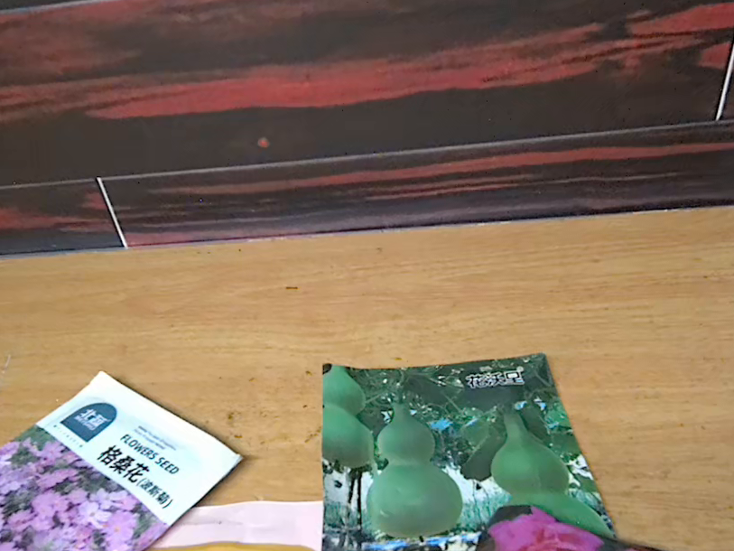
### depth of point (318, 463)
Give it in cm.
Estimated at 27.0 cm.

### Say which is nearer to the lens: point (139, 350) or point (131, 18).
Going with point (139, 350).

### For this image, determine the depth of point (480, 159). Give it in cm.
Depth: 45.9 cm.

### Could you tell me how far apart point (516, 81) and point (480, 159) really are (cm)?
Close to 5.3 cm.

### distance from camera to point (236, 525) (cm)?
24.3 cm or so.

